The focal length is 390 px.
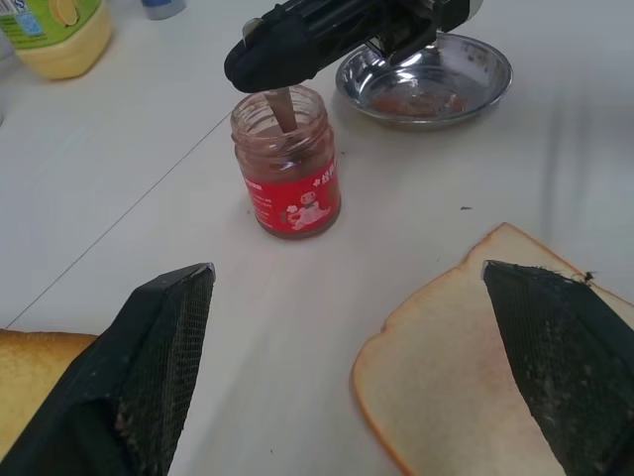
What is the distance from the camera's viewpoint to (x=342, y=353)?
200mm

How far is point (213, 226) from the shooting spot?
0.889 ft

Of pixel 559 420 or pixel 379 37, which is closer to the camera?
pixel 559 420

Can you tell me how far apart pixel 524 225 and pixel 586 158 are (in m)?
0.083

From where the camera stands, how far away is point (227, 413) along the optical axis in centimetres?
18.8

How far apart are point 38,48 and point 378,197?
0.412 meters

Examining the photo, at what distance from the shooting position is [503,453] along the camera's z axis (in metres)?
0.155

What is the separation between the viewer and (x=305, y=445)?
0.175 metres

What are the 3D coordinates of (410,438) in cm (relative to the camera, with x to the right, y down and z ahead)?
(3.9, 8.4, 16.3)

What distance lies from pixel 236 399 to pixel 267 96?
0.515 feet

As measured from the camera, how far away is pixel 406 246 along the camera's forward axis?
23.9 cm

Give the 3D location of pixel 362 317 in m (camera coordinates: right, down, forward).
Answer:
(0.024, 0.042, 0.212)

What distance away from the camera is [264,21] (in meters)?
0.177

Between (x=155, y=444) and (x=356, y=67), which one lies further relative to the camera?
(x=356, y=67)

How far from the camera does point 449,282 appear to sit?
20.6cm

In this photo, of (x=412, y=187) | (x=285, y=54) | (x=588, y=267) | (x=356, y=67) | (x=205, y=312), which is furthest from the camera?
(x=356, y=67)

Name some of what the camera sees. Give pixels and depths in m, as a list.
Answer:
- jam (288, 163): 0.204 m
- spoon (281, 107): 0.208 m

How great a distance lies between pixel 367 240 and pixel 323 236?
2.8 cm
